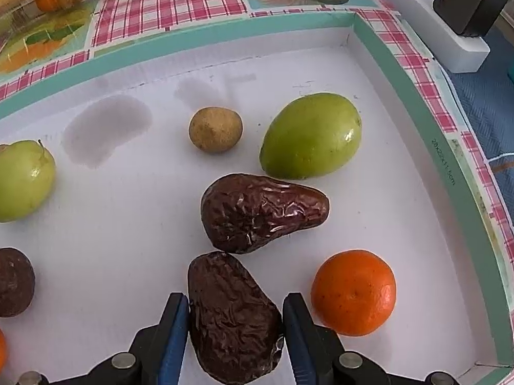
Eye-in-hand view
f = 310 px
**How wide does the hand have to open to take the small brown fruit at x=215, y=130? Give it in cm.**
Something like 2.7 centimeters.

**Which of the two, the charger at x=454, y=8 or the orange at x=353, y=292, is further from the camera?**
The charger.

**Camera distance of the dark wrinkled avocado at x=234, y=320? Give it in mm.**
Approximately 109 millimeters.

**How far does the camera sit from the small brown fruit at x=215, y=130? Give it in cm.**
Roughly 14.6 centimeters.

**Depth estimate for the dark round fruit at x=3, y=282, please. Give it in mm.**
Roughly 118 millimeters from the viewpoint.

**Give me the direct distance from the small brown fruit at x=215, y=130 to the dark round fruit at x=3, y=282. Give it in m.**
Roughly 0.127 meters in a straight line.

